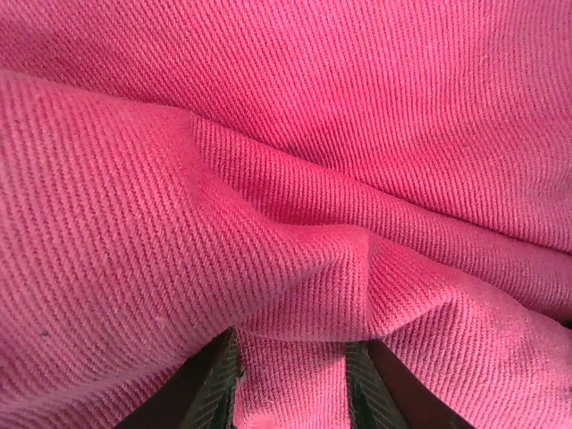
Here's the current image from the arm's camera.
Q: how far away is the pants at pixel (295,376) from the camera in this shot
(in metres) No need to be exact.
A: Roughly 0.09 m.
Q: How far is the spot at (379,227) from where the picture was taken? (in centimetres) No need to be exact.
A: Roughly 10 cm.
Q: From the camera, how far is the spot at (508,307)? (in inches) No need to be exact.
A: Roughly 4 in.
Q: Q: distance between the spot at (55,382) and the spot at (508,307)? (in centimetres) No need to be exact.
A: Roughly 11 cm.
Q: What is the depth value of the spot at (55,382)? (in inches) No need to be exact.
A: Roughly 3 in.
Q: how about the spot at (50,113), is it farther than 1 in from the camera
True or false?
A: True.
